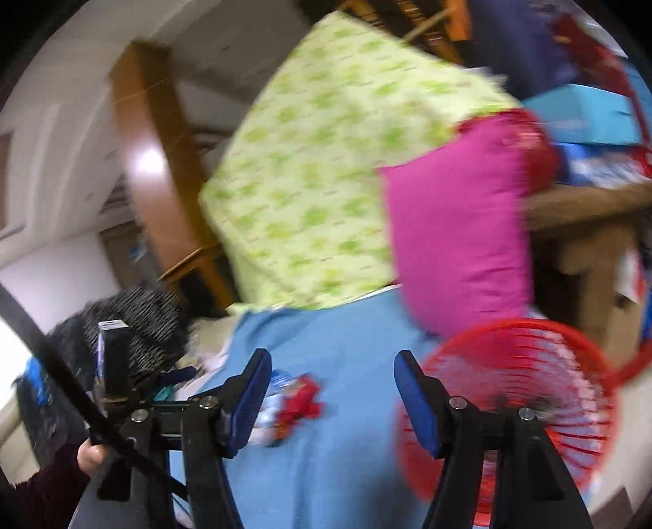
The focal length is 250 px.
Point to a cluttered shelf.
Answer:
[591,204]

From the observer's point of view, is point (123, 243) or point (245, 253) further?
point (123, 243)

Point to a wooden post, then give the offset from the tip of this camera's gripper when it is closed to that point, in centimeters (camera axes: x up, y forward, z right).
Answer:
(154,170), offset (68.7, 90.5, -99.0)

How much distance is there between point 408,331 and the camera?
563mm

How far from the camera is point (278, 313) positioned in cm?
91.5

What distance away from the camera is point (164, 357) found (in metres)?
0.857

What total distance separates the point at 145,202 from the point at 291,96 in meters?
1.017

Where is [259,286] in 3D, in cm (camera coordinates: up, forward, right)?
(-0.1, 130.9, -37.8)

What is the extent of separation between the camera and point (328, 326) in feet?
2.590

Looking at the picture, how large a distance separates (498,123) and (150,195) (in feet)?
5.129

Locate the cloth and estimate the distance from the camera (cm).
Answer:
(346, 367), 53.5 cm

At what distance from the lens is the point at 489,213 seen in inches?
9.65

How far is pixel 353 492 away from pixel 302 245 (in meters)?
1.031

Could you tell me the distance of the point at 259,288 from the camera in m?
1.314

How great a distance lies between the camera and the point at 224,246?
1319 millimetres

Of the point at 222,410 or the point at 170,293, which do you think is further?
the point at 170,293

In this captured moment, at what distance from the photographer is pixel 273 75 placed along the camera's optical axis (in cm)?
244.0

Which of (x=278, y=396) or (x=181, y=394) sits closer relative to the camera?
(x=278, y=396)

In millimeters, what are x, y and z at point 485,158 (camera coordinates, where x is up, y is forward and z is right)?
(149, 221, 179)

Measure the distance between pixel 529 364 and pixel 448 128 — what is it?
48.9cm
